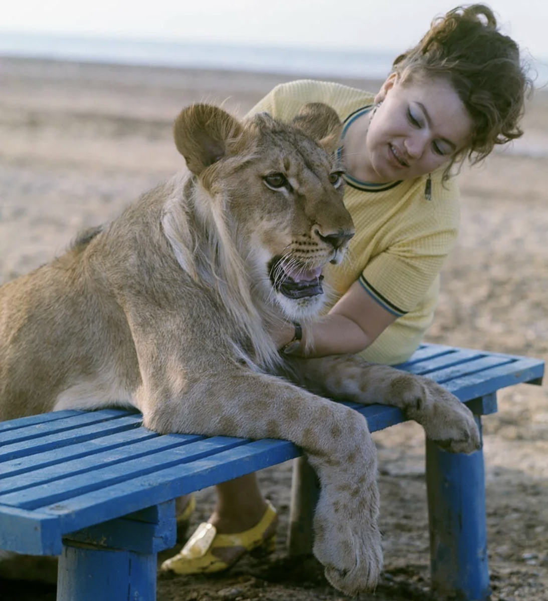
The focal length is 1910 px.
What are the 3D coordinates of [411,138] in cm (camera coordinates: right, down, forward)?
(51, -60, 706)

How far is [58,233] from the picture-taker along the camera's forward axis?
19.8 m

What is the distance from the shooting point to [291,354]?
701cm

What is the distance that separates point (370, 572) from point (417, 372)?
220cm

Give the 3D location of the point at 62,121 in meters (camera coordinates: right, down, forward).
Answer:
(-4.63, -3.91, 41.86)

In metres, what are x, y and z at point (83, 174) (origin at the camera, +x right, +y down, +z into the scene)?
(-2.89, -1.91, 29.00)

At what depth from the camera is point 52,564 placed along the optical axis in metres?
7.09

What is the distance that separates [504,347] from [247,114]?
7.20 meters

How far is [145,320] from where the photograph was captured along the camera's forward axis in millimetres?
6157

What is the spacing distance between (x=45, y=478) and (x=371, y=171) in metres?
3.25

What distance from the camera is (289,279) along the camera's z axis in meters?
6.27

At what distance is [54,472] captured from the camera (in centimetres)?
483

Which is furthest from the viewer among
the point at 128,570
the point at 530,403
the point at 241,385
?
the point at 530,403

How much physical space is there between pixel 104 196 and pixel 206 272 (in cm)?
1871

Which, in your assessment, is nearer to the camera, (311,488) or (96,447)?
(96,447)

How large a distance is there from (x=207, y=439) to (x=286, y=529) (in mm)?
3207

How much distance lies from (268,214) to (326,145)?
2.30 ft

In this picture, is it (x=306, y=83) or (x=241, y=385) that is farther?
(x=306, y=83)

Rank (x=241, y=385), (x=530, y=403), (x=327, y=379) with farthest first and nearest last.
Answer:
1. (x=530, y=403)
2. (x=327, y=379)
3. (x=241, y=385)

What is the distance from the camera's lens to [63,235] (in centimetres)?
1967

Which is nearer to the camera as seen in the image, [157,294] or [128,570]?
[128,570]

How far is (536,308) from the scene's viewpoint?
1583 cm

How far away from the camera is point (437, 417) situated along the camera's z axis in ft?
21.6
